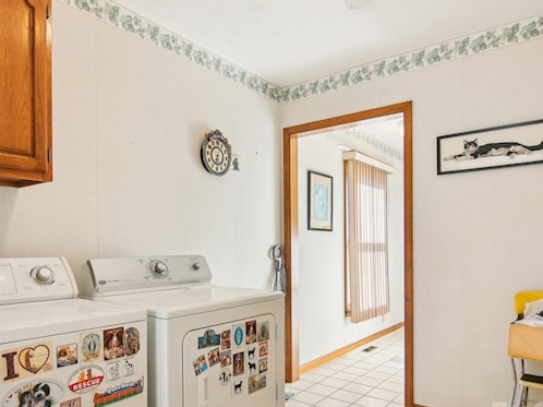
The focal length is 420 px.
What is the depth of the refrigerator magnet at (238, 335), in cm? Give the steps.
Edges: (238, 325), (239, 346)
Physical size ≈ 8.7 cm
Size in the image = √((239 - 238)² + (346 - 325)²) = 21 px
Distance = focal length · physical size / size in the image = 420 · 8.7 / 21 = 174.0 cm
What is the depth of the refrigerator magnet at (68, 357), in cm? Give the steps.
Edges: (67, 344), (67, 366)
Physical size ≈ 6.4 cm
Size in the image = 366 - 344 = 22 px
Distance = focal length · physical size / size in the image = 420 · 6.4 / 22 = 122.2 cm
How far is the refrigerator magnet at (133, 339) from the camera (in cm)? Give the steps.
Edges: (131, 326), (132, 355)
Physical size ≈ 9.4 cm
Size in the image = √((132 - 131)² + (355 - 326)²) = 29 px
Distance = focal length · physical size / size in the image = 420 · 9.4 / 29 = 136.1 cm
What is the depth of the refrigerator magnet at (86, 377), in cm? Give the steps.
Edges: (67, 385), (104, 372)
Physical size ≈ 11.5 cm
Size in the image = √((104 - 67)² + (385 - 372)²) = 39 px
Distance = focal length · physical size / size in the image = 420 · 11.5 / 39 = 123.8 cm
